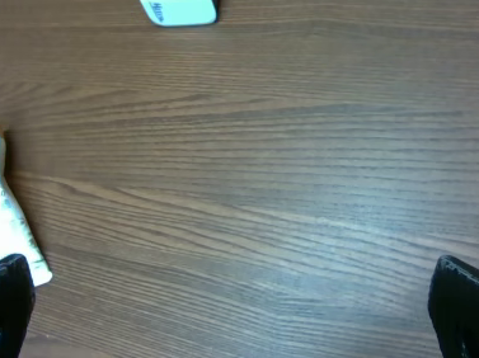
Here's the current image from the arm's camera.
(1) fingertips to the tube under 0.31 m? Return a boolean.
Solution: false
